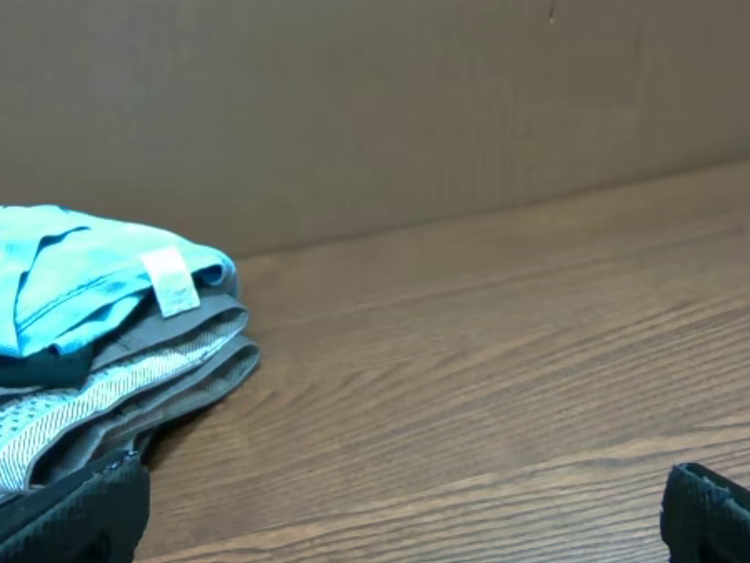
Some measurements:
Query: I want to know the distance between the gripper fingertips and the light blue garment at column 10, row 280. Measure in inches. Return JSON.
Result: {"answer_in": 12.4}
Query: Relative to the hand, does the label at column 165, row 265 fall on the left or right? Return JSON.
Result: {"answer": "left"}
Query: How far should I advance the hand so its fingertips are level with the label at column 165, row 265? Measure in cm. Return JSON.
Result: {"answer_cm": 27.3}
